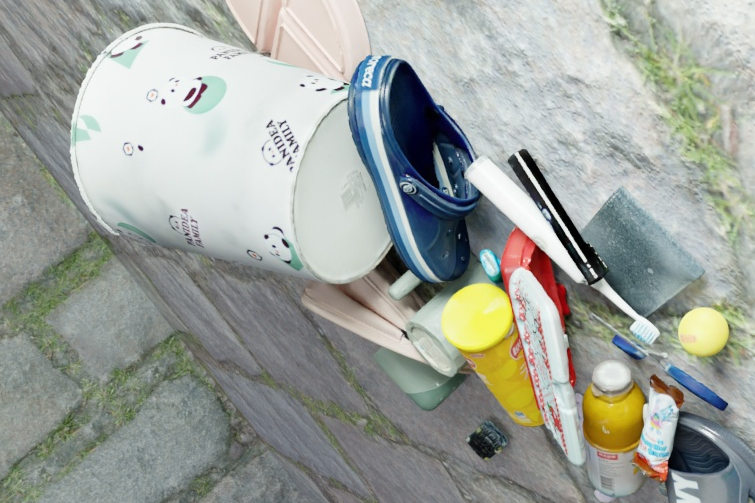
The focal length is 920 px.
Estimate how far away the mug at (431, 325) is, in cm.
99.7
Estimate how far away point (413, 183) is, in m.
0.80
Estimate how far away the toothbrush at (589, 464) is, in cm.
109.4
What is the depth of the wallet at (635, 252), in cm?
77.4
